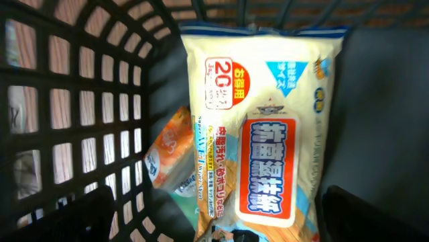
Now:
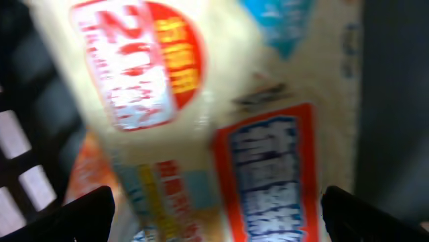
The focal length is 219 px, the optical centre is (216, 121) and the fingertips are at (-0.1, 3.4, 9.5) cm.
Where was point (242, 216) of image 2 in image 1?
[249, 176]
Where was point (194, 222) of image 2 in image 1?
[223, 168]
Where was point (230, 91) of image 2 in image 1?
[257, 103]
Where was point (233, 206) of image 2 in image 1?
[245, 167]
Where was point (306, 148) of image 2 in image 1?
[290, 143]
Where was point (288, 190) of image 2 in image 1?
[276, 166]
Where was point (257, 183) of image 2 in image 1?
[260, 156]
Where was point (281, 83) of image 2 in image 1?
[281, 105]
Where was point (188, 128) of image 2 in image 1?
[235, 114]
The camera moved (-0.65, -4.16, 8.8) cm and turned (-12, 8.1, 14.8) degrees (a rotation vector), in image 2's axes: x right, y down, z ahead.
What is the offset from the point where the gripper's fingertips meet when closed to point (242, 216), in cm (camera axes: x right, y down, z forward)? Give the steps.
In image 1: (249, 176)
Lens distortion: small
With the camera's turn undone = (249, 176) rotated by (12, -8.1, -14.8) degrees = (224, 123)
Disparity in y = 123 - 216 = -93 px
Pixels from centre = 123 - 121 = 2 px
Depth = (focal length × move down - pixels from centre × move ahead) / disparity = (219 × (-4.16) - 2 × 8.8) / (-93) = (-911.04 - 17.6) / (-93) = -928.64 / (-93) = 10.0 cm
Right of the camera = (x - centre x) × depth / focal length = (242 - 216) × 10.0 / 219 = 1.2 cm
Down from the camera = (y - centre y) × depth / focal length = (216 - 121) × 10.0 / 219 = 4.3 cm
Offset = (right, down, depth) - fingertips = (1.2, 4.3, 10.0) - (-0.1, 3.4, 9.5) = (1.3, 0.9, 0.5) cm
Would closing now pinch that exact spot? maybe
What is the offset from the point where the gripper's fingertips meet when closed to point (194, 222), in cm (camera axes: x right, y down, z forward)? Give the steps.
In image 1: (223, 168)
Lens distortion: small
With the camera's turn undone = (223, 168) rotated by (12, -8.1, -14.8) degrees = (198, 123)
Disparity in y = 123 - 222 = -99 px
Pixels from centre = 123 - 121 = 2 px
Depth = (focal length × move down - pixels from centre × move ahead) / disparity = (219 × (-4.16) - 2 × 8.8) / (-99) = (-911.04 - 17.6) / (-99) = -928.64 / (-99) = 9.4 cm
Right of the camera = (x - centre x) × depth / focal length = (194 - 216) × 9.4 / 219 = -0.9 cm
Down from the camera = (y - centre y) × depth / focal length = (222 - 121) × 9.4 / 219 = 4.3 cm
Offset = (right, down, depth) - fingertips = (-0.9, 4.3, 9.4) - (-0.1, 3.4, 9.5) = (-0.8, 0.9, -0.1) cm
Would closing now pinch that exact spot? yes
